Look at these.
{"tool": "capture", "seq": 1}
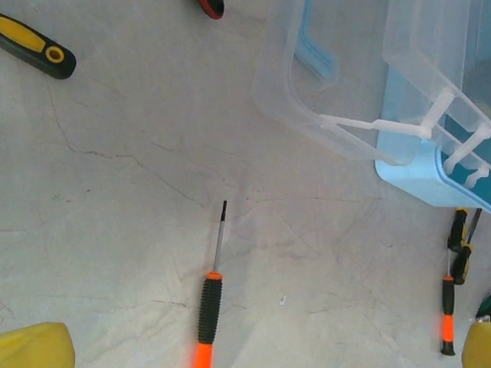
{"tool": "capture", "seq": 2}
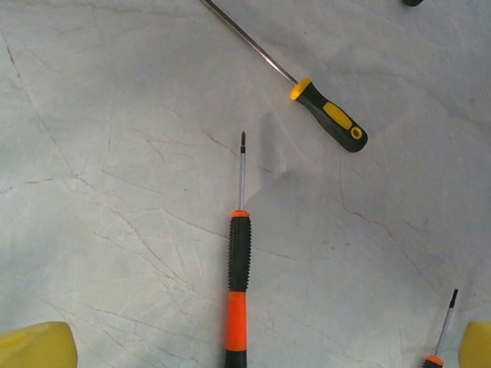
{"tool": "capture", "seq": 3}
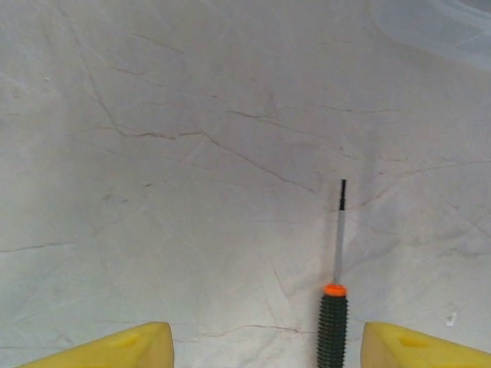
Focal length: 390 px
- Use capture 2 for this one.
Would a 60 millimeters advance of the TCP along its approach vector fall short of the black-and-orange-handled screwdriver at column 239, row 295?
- yes
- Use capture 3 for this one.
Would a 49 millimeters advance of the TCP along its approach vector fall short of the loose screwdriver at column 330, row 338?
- yes
